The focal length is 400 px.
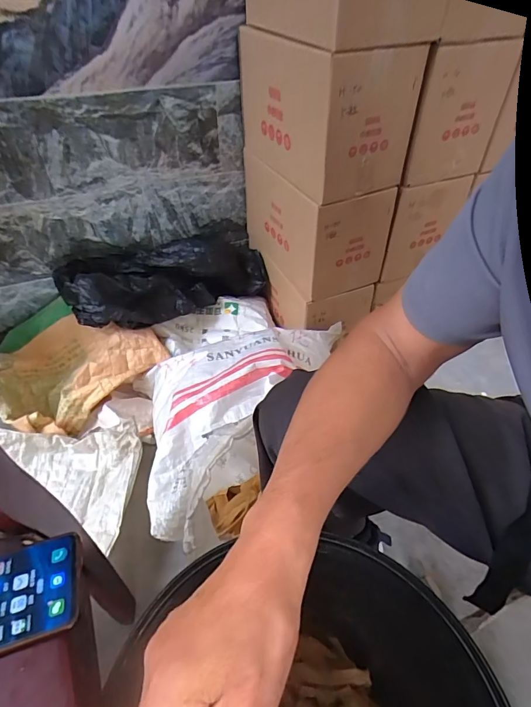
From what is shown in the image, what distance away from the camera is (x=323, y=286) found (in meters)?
0.936

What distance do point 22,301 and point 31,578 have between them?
0.902m

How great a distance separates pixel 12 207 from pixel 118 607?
0.834m

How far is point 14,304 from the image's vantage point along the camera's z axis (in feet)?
3.429

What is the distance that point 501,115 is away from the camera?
2.698 ft

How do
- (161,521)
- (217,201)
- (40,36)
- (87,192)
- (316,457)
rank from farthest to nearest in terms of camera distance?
1. (217,201)
2. (87,192)
3. (40,36)
4. (161,521)
5. (316,457)

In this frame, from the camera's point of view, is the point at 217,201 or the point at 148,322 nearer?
the point at 148,322

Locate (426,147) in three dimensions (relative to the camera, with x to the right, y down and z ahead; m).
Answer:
(0.331, -0.423, 0.819)

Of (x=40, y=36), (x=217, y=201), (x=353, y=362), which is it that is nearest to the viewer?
(x=353, y=362)

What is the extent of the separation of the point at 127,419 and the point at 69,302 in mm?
302

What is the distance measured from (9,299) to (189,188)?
0.552 metres

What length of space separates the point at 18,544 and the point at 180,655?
0.250m

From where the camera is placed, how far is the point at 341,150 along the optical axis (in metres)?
0.745

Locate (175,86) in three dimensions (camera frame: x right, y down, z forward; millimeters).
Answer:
(-216, -643, 960)

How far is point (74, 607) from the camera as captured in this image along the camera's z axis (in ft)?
1.043

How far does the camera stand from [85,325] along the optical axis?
94.0cm

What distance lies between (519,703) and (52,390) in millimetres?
1088

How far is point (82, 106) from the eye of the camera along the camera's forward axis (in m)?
0.820

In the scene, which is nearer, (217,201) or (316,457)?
(316,457)

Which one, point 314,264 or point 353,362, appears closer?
point 353,362

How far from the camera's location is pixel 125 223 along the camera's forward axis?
1.044m

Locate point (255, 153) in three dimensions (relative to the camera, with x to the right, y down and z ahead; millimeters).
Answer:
(-26, -509, 1016)

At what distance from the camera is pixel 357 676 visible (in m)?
0.557
